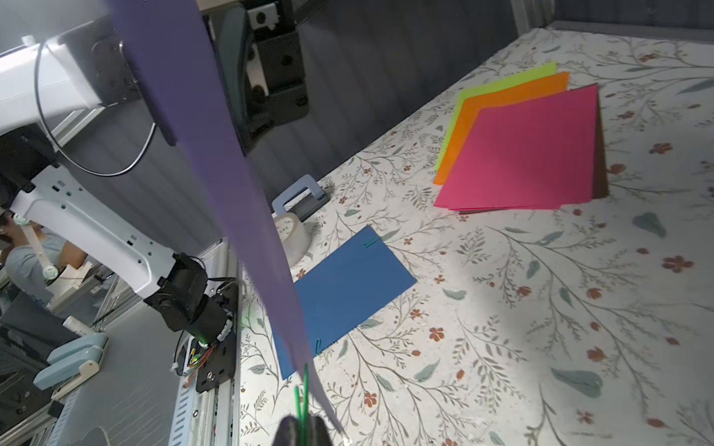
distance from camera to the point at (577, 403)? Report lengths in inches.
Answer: Estimated at 11.1 in.
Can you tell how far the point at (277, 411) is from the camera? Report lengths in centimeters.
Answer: That's 39.4 cm.
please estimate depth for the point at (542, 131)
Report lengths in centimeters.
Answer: I'd estimate 51.1 cm.
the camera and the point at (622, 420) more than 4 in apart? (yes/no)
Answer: Yes.
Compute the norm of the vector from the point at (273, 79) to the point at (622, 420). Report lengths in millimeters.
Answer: Around 325 mm.
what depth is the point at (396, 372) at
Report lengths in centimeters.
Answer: Somewhere near 36.3 cm.
